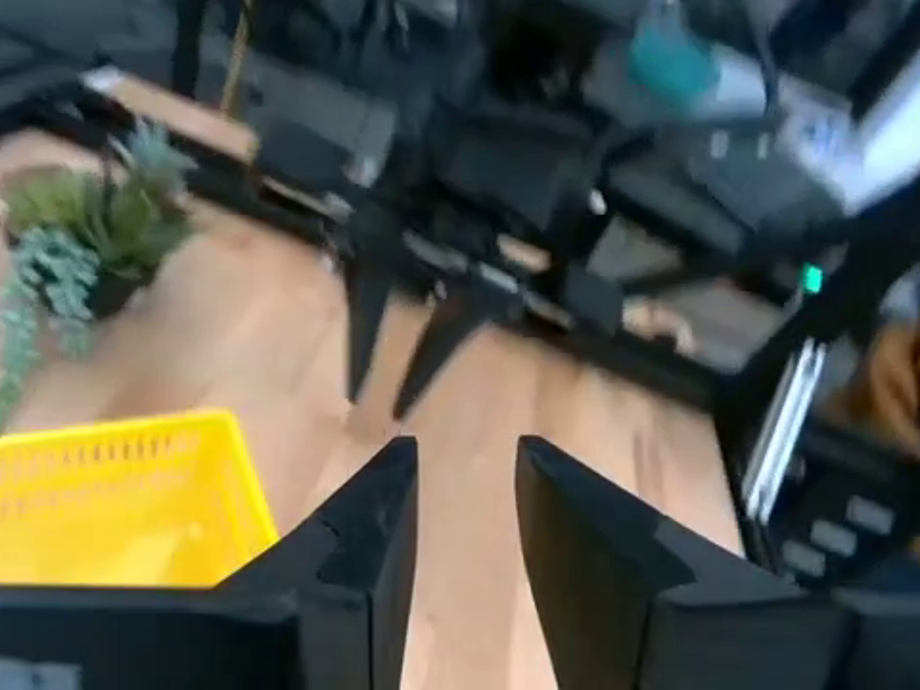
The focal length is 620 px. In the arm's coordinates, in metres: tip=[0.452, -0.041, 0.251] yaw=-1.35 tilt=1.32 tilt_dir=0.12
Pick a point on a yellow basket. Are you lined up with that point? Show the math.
Yellow basket: at (56, 508)
Going straight down, the gripper lands: below the picture
Error right in the picture ≈ -0.120 m
Error up in the picture ≈ 0.140 m
Picture right, in the arm's axes = (cos(yaw), sin(yaw)) = (cos(-1.35), sin(-1.35)) = (0.219, -0.976)
Picture up, in the arm's axes = (-sin(yaw), cos(yaw)) = (0.976, 0.219)
Move = error right × picture right + error up × picture up = -0.120 × (0.219, -0.976) + 0.140 × (0.976, 0.219) = (0.110, 0.148) m
Goal = tip + move = (0.452, -0.041) + (0.110, 0.148) = (0.562, 0.107) m
Distance to move = √(0.110² + 0.148²) = 0.184 m
Lined up (within 0.02 m)? 0.184 ≥ 0.02, so no
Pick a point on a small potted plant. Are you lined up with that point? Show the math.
Small potted plant: at (75, 242)
Going straight down, the gripper lands: below the picture
Error right in the picture ≈ -0.174 m
Error up in the picture ≈ 0.279 m
Picture right, in the arm's axes = (cos(yaw), sin(yaw)) = (cos(-1.35), sin(-1.35)) = (0.219, -0.976)
Picture up, in the arm's axes = (-sin(yaw), cos(yaw)) = (0.976, 0.219)
Move = error right × picture right + error up × picture up = -0.174 × (0.219, -0.976) + 0.279 × (0.976, 0.219) = (0.234, 0.231) m
Goal = tip + move = (0.452, -0.041) + (0.234, 0.231) = (0.686, 0.190) m
Distance to move = √(0.234² + 0.231²) = 0.329 m
Lined up (within 0.02 m)? 0.329 ≥ 0.02, so no
